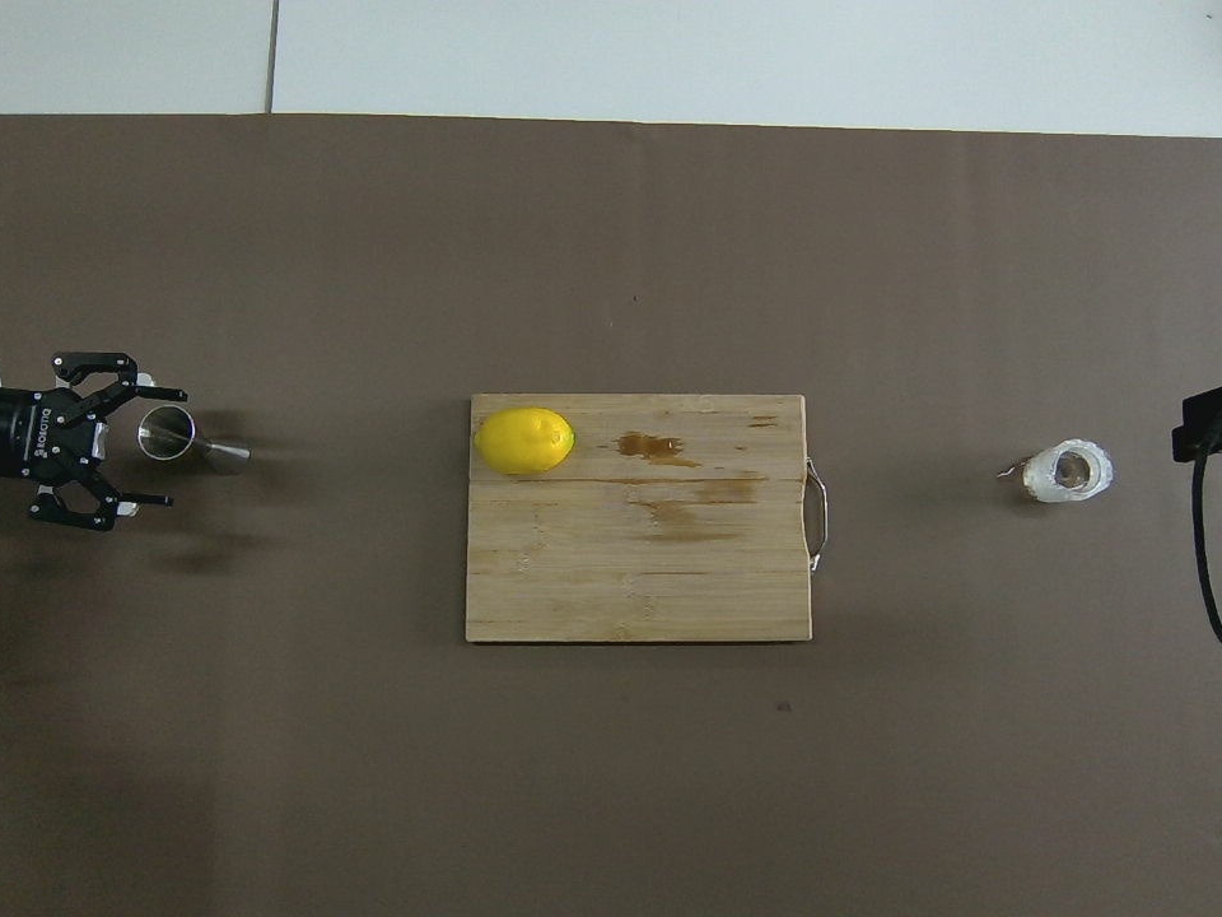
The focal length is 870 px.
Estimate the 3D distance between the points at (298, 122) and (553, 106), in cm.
27.0
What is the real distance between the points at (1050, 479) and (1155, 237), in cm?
30.5
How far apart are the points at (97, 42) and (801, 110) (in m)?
0.763
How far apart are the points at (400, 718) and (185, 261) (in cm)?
51.5
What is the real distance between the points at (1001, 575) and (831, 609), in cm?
17.2
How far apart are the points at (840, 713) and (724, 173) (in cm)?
56.7
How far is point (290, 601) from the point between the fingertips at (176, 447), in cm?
18.6
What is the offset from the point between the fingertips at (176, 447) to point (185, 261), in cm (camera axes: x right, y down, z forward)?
-5.9, -19.3, 12.9
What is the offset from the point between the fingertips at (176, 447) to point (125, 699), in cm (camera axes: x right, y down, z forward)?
-8.4, 24.1, 6.8
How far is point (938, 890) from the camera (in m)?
0.827
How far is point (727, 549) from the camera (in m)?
0.852
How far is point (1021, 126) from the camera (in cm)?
93.7
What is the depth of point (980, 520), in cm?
88.1
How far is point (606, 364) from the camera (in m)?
0.892
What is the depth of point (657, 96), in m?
0.937
